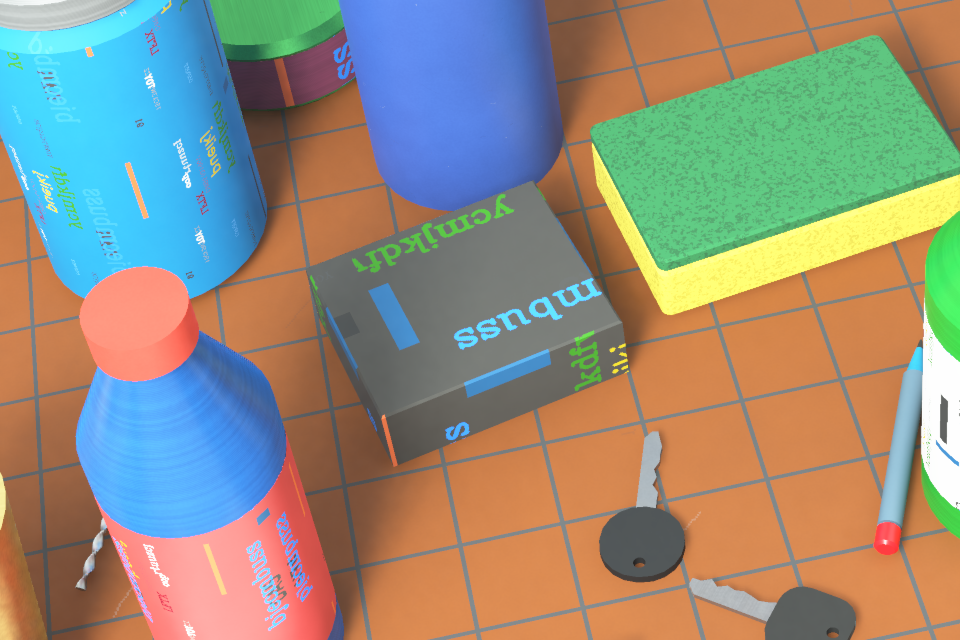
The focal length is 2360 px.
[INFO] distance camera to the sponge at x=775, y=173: 82.3 cm
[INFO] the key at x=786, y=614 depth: 73.6 cm
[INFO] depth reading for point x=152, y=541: 67.0 cm
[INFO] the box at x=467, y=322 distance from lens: 80.0 cm
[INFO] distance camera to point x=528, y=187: 83.8 cm
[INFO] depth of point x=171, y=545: 67.0 cm
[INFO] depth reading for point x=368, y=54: 82.9 cm
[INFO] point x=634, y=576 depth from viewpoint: 75.3 cm
